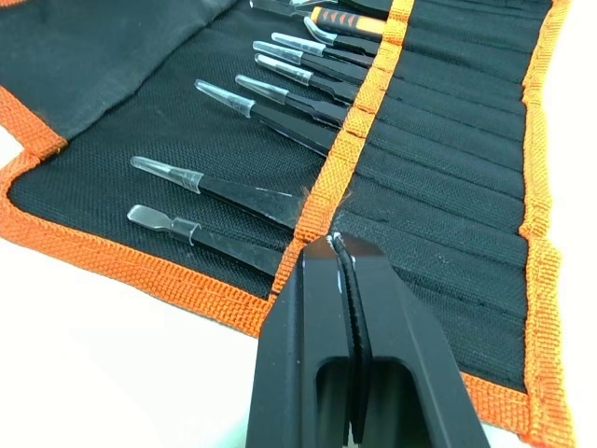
What's the z-distance of point (146, 49) from the camera? Approx. 14.4 cm.
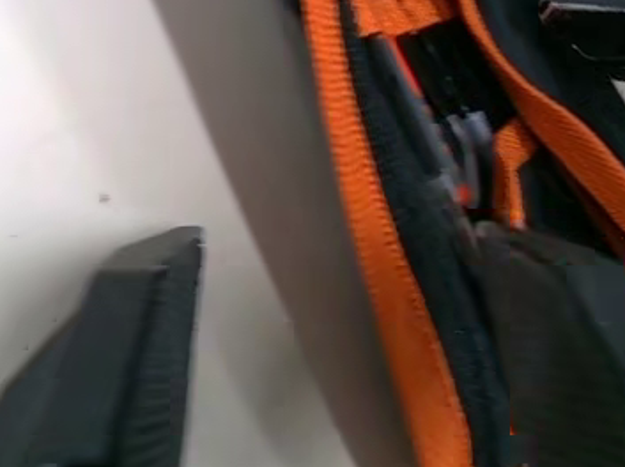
What's the z-distance of point (383, 356) from the camera? Approx. 12.7 cm.
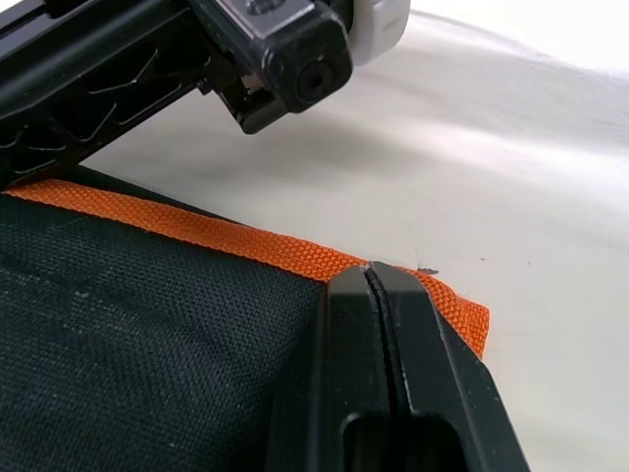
What's the z-distance of point (514, 197) from the camera? Approx. 12.8 cm.
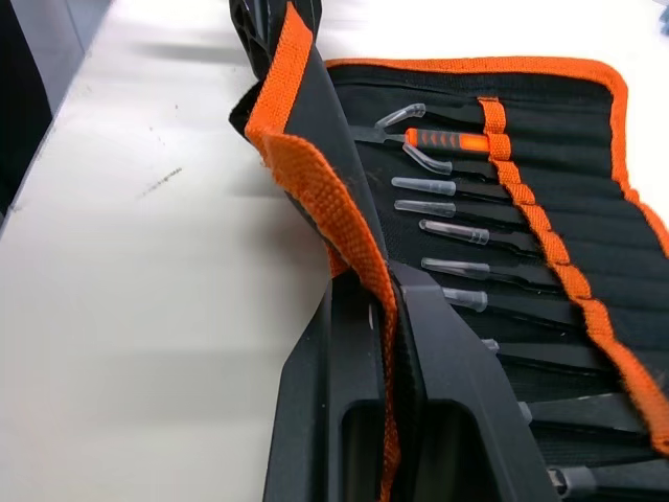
What's the z-distance of point (612, 336) from the camera? Approx. 11.9 cm.
